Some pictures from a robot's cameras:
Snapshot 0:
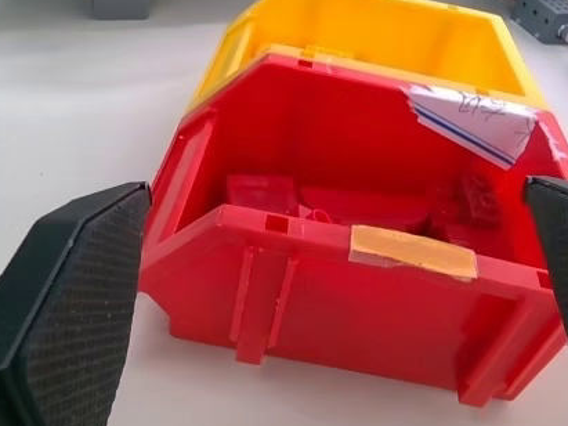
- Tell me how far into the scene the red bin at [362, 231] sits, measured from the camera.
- 16.4 cm
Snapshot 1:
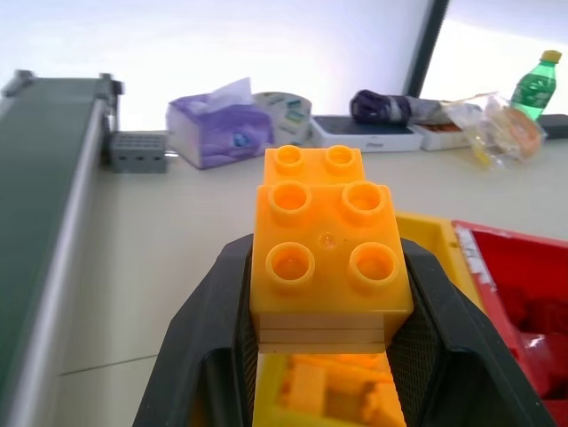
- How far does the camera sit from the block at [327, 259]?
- 7.5 cm
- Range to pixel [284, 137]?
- 50.7 cm
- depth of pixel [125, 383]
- 21.4 cm
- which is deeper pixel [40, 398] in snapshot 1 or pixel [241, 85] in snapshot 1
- pixel [241, 85] in snapshot 1
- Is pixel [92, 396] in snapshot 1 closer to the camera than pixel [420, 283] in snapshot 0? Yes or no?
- no
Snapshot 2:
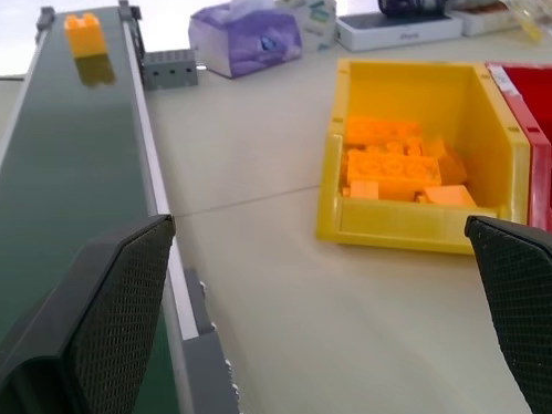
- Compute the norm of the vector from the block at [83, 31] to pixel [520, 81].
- 39.7 cm
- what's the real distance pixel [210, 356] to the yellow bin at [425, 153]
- 25.0 cm
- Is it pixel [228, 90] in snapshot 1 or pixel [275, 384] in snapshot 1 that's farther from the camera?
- pixel [228, 90] in snapshot 1
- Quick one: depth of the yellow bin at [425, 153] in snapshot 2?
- 33.6 cm
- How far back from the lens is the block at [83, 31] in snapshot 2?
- 41.8 cm
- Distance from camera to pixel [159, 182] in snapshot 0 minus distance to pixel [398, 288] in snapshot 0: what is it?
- 6.1 cm
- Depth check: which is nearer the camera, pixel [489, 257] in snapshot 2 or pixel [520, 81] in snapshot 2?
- pixel [489, 257] in snapshot 2
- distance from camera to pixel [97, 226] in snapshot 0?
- 7.8 cm
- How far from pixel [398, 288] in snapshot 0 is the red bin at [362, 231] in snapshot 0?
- 2.3 cm
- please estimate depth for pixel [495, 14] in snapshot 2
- 63.0 cm
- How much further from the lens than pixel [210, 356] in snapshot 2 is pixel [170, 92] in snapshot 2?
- 36.6 cm
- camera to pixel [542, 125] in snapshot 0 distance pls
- 23.3 cm
